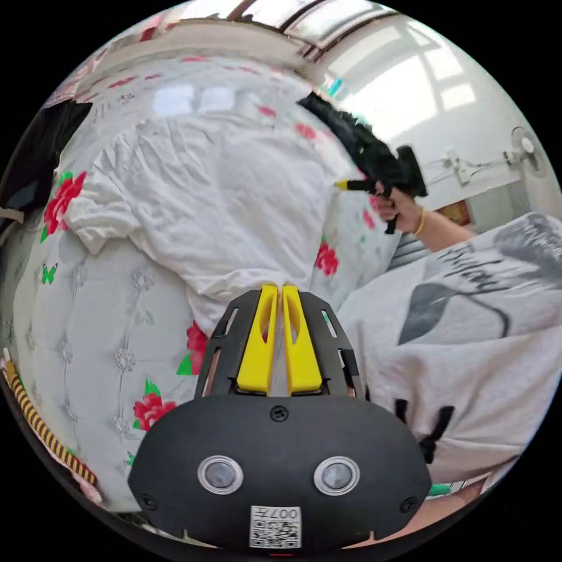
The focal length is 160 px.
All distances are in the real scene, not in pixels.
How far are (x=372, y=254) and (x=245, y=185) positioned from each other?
1.340 feet

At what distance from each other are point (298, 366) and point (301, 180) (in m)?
0.402

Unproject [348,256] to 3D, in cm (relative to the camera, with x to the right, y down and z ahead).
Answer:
(16.5, -7.4, 39.4)

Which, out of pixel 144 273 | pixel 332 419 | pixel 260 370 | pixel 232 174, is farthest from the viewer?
pixel 232 174

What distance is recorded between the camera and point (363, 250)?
1.453 ft

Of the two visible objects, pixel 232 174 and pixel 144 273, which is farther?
pixel 232 174

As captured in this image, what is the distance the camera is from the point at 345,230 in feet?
1.353

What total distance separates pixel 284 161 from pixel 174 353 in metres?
0.446

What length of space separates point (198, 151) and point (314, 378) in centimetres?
39.1

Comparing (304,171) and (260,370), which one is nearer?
(260,370)

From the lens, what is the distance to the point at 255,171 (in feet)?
0.910

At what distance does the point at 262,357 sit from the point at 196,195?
0.279 m

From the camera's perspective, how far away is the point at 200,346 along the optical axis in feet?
0.675

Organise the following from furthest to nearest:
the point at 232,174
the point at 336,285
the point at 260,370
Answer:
1. the point at 336,285
2. the point at 232,174
3. the point at 260,370

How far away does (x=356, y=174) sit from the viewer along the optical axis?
0.556 m

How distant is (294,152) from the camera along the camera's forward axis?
366 mm

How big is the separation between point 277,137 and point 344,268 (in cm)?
38.7

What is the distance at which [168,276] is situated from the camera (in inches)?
7.76

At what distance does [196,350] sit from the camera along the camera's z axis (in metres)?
0.202

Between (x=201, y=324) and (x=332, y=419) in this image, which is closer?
(x=332, y=419)

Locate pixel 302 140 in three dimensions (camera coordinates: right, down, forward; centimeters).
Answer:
(6.3, -46.2, 40.3)

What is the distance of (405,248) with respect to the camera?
143.5 cm

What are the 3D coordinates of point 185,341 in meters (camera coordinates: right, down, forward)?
(-0.134, 0.077, 0.197)
